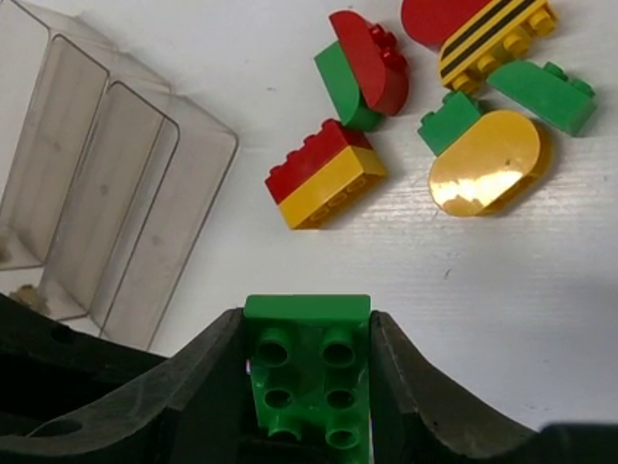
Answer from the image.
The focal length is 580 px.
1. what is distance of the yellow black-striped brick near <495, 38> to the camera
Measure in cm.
28.9 centimetres
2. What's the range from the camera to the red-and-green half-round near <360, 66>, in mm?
331 millimetres
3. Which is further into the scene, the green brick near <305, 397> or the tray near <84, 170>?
the tray
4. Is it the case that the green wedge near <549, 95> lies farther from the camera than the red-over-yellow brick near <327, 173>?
no
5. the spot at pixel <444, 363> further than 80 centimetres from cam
no
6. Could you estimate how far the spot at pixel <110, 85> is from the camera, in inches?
16.0 inches
